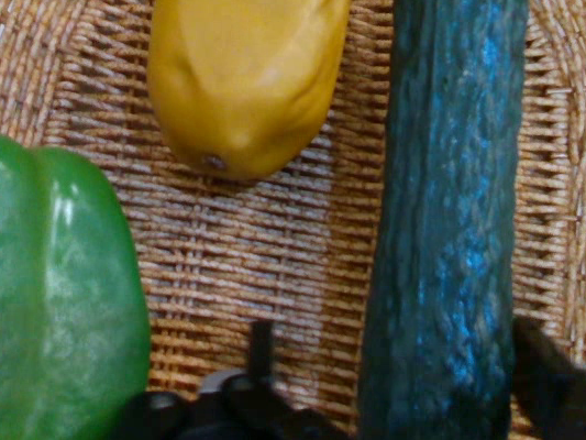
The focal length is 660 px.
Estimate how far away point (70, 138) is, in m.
0.218
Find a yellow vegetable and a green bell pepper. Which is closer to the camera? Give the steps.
Yellow vegetable: pixel (243, 63), depth ≈ 16.6 cm
Green bell pepper: pixel (18, 310), depth ≈ 14.0 cm
Comparison: 14.0 < 16.6
Answer: green bell pepper
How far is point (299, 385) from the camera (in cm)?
20.5
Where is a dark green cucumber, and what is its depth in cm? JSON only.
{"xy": [452, 222], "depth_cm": 16.8}
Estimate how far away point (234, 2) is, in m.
0.168
